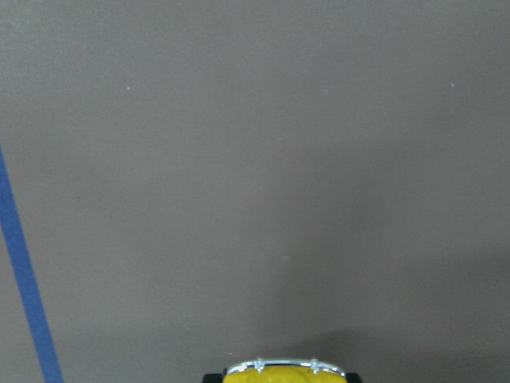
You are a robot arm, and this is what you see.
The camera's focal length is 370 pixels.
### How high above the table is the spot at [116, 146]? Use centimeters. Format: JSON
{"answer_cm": 0}

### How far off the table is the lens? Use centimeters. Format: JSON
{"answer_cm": 19}

